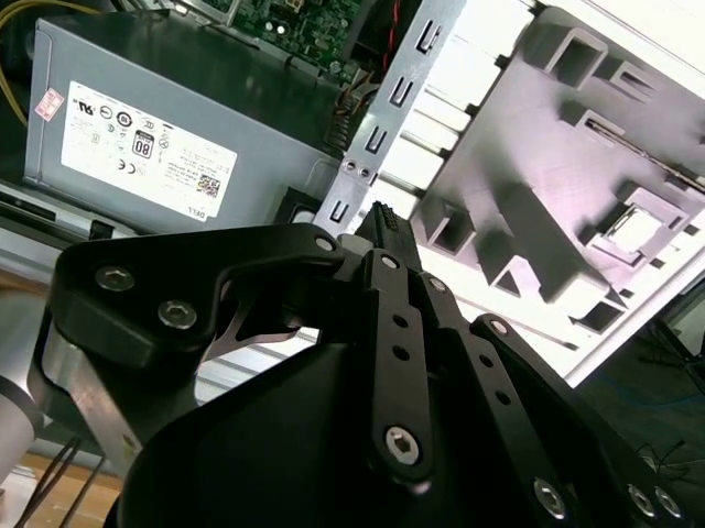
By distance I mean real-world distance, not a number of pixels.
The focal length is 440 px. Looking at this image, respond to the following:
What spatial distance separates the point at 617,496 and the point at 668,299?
448 millimetres

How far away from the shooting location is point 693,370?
44.68 inches

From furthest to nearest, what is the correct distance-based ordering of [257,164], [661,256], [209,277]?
[661,256], [257,164], [209,277]

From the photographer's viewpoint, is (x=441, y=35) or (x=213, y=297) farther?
(x=441, y=35)

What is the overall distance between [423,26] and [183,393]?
150 millimetres

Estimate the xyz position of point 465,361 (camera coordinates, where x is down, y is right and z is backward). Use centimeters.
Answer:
(2.2, 2.5, -9.5)

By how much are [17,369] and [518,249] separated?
0.47 meters

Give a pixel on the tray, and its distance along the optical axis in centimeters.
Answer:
(518, 177), 36.5 centimeters

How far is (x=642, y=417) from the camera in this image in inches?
70.41

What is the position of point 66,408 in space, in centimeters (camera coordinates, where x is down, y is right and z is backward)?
(2.9, -5.6, -8.5)

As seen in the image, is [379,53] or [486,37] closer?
[379,53]

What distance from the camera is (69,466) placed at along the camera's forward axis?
52.5cm

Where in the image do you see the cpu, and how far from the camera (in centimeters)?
(630, 230), 37.2 centimeters

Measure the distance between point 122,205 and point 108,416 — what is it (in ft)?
0.57

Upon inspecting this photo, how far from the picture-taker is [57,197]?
0.707 feet

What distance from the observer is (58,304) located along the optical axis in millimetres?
74

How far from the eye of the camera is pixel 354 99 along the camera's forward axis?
10.91 inches

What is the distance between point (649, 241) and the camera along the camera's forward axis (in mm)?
389

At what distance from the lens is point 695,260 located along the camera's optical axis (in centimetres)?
40.8
